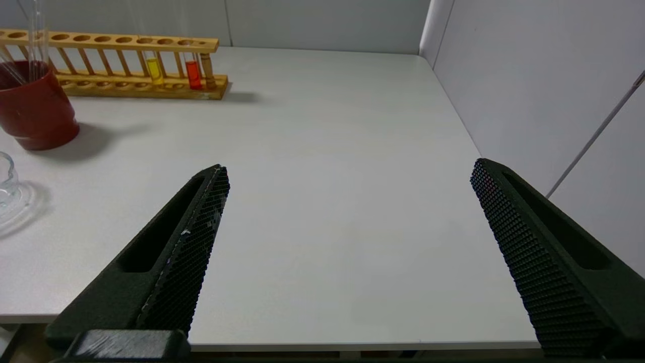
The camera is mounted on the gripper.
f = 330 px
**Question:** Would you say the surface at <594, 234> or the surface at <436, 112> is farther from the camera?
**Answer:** surface at <436, 112>

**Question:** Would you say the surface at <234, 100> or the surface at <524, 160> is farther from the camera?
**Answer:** surface at <234, 100>

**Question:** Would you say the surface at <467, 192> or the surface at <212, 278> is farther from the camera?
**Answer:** surface at <467, 192>

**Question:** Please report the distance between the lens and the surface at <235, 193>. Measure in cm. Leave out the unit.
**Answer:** 38.9

